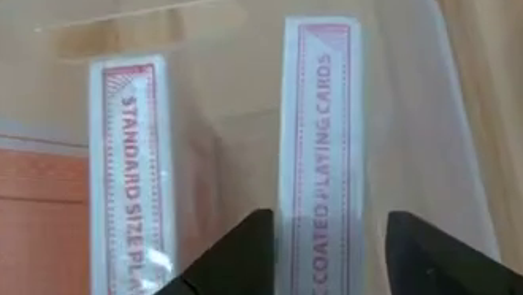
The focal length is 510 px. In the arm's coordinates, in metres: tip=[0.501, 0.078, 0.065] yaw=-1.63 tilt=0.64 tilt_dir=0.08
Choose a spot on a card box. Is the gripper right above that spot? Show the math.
Card box: at (320, 176)
Spot straight below the gripper: (335, 237)
Gap right in the picture ≈ -0.003 m
Gap up in the picture ≈ 0.012 m
Picture right, in the arm's axes = (cos(yaw), sin(yaw)) = (cos(-1.63), sin(-1.63)) = (-0.059, -0.998)
Picture up, in the arm's axes = (-sin(yaw), cos(yaw)) = (0.998, -0.059)
Move = gap right × picture right + gap up × picture up = -0.003 × (-0.059, -0.998) + 0.012 × (0.998, -0.059) = (0.012, 0.002) m
Target = tip + move = (0.501, 0.078) + (0.012, 0.002) = (0.513, 0.080) m
Length of the move = √(0.012² + 0.002²) = 0.012 m
Lined up (within 0.02 m)? 0.012 < 0.02, so yes
